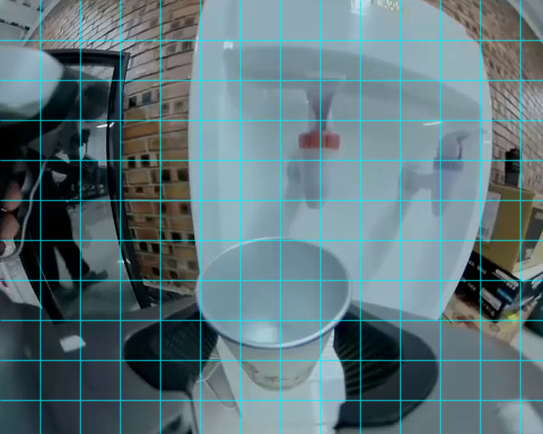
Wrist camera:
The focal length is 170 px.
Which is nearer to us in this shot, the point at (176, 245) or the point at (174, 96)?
the point at (174, 96)
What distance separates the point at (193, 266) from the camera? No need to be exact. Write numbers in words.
sixty-five centimetres
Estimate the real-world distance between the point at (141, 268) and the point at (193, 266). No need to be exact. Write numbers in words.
thirty-one centimetres
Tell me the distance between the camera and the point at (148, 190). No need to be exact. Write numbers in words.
fifty-seven centimetres
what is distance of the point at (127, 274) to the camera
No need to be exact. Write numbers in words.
forty-seven centimetres
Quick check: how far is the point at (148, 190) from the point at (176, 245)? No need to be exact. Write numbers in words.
twenty-four centimetres
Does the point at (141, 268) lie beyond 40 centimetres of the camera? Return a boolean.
true
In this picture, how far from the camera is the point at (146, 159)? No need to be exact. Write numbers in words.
fifty-three centimetres
